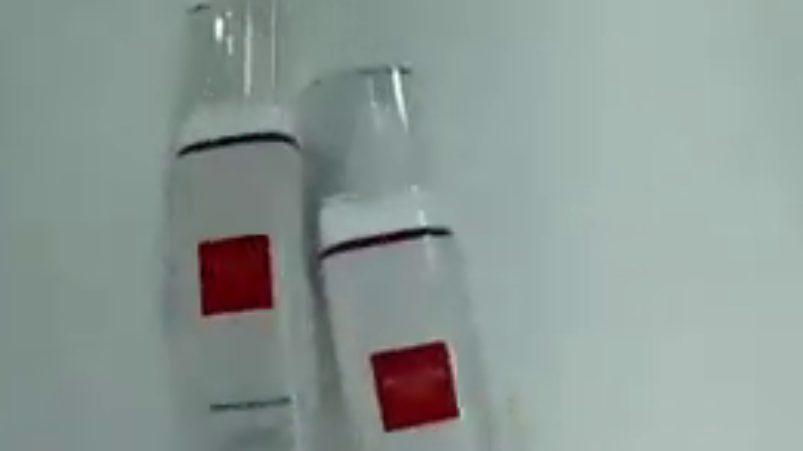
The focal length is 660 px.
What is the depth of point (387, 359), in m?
0.120
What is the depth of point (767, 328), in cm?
15.9
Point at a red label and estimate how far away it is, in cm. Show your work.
Pixel: (412, 375)
Endpoints: (407, 347), (423, 425)
Size in pixels = √((423 − 407)² + (425 − 347)²) = 80 px
Physical size ≈ 1.5 cm
Distance from the camera = focal length × physical size / size in pixels = 660 × 1.5 / 80 = 12.4 cm
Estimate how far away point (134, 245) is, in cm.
14.9
